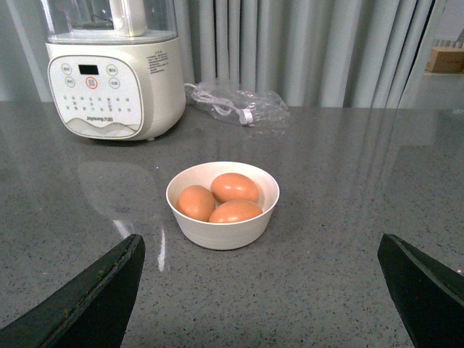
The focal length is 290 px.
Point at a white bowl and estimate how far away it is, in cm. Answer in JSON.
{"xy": [237, 235], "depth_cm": 26.9}
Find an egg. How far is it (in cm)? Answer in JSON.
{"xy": [235, 210], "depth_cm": 27.5}
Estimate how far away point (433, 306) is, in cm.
7.6
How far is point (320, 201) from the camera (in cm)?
36.3
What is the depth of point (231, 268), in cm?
27.0
